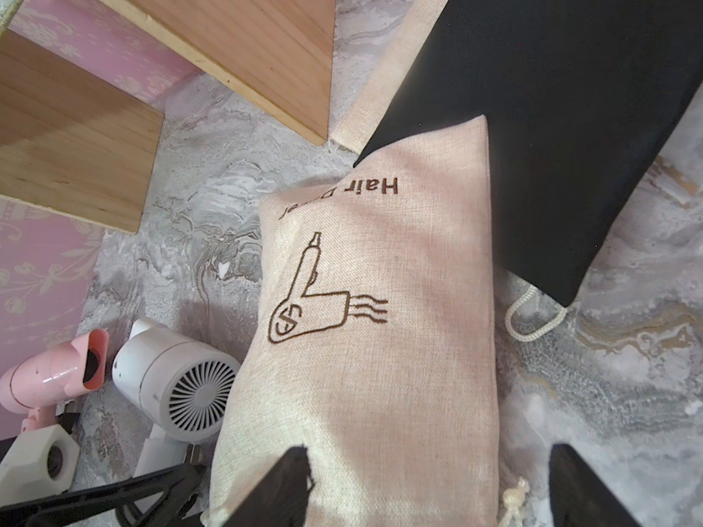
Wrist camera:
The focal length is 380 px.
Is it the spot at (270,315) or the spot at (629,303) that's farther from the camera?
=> the spot at (270,315)
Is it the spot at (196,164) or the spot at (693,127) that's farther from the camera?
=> the spot at (196,164)
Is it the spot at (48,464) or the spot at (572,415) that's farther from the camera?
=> the spot at (48,464)
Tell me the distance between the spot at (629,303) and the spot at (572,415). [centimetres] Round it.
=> approximately 6 cm
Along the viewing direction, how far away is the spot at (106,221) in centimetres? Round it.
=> approximately 60 cm
